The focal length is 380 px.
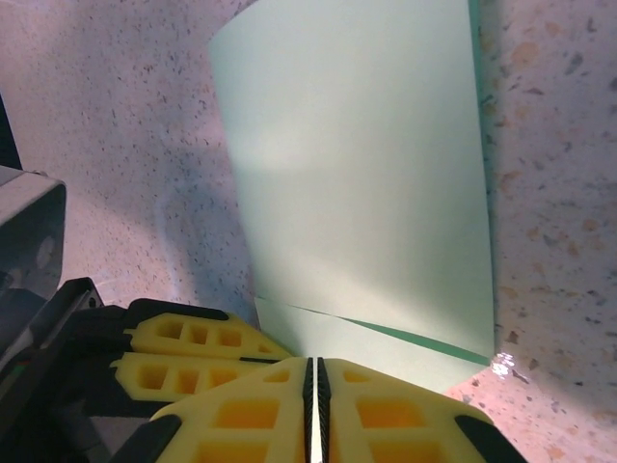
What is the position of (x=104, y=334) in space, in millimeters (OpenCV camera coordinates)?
(-74, 36, 136)

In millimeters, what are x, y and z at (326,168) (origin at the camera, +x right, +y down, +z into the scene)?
(5, -21, 118)

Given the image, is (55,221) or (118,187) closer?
(55,221)

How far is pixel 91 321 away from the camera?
0.464ft

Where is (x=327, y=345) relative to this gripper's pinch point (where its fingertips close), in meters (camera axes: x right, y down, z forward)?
(0.005, 0.006, 0.047)

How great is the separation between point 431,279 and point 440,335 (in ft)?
0.05

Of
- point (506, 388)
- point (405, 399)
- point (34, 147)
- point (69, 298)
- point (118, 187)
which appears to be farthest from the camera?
point (34, 147)

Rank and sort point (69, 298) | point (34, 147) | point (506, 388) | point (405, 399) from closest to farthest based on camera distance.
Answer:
point (405, 399)
point (506, 388)
point (69, 298)
point (34, 147)

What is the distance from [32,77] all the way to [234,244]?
0.33m

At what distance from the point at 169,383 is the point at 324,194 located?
81 millimetres

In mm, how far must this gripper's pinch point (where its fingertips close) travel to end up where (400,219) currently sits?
47

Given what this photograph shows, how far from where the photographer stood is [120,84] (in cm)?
21.3

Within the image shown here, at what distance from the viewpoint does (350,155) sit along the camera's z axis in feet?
0.36

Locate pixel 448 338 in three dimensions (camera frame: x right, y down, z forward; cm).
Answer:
(3.8, 2.8, 10.2)

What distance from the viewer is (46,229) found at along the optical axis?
0.384 ft

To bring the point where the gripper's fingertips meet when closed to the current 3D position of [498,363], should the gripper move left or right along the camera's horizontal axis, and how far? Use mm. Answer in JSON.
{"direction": "right", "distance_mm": 46}

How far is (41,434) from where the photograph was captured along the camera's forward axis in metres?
0.11

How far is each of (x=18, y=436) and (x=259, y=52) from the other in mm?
136

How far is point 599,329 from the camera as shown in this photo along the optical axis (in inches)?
3.00

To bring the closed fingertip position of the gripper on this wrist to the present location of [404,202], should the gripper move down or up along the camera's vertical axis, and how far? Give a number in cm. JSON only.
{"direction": "up", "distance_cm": 4.4}

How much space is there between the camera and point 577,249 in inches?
2.96

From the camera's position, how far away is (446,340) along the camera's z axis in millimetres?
103

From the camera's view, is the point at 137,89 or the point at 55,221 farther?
the point at 137,89

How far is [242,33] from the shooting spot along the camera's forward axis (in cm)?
12.9

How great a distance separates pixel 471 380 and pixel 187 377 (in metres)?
0.09

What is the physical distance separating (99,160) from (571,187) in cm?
28.9

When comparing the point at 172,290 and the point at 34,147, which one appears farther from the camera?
the point at 34,147
